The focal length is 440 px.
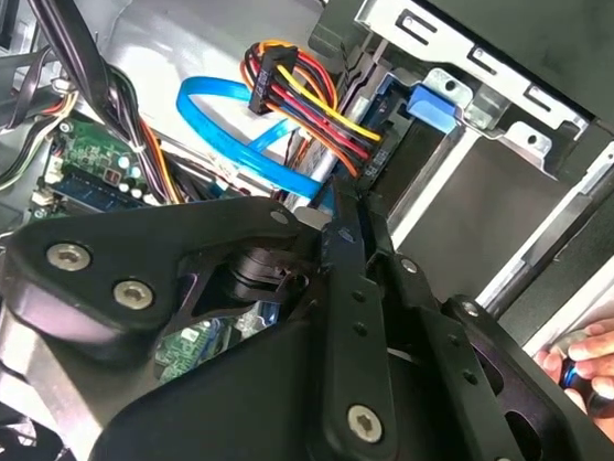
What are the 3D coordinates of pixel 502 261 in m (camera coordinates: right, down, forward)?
(0.080, 0.013, 0.176)

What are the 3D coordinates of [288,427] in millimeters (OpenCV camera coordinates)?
(-3, 29, 65)

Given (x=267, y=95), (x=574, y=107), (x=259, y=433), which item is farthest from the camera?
(x=267, y=95)

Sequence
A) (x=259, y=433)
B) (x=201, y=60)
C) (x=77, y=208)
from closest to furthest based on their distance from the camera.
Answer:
1. (x=259, y=433)
2. (x=201, y=60)
3. (x=77, y=208)

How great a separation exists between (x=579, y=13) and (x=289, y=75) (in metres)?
0.088

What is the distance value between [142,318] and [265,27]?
0.848 feet

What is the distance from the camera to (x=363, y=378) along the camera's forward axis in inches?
2.75

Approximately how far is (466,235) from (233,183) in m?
0.138

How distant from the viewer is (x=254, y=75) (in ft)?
0.526

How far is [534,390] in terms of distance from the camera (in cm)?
9.4

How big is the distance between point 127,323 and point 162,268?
0.015 metres

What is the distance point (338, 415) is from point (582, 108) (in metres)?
0.127

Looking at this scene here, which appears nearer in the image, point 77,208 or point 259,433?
point 259,433

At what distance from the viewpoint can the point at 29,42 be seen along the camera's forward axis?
277mm

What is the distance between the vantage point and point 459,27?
0.125 meters

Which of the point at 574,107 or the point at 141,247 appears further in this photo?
the point at 574,107

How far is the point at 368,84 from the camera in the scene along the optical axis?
165 mm

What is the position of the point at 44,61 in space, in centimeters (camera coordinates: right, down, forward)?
(-12.9, -8.3, 21.8)

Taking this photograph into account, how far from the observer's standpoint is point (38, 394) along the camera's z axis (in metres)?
0.070

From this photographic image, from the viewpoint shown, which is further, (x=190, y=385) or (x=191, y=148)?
(x=191, y=148)

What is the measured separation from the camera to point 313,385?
7.0 centimetres

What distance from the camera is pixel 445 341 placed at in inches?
3.56

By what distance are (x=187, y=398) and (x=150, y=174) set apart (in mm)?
211
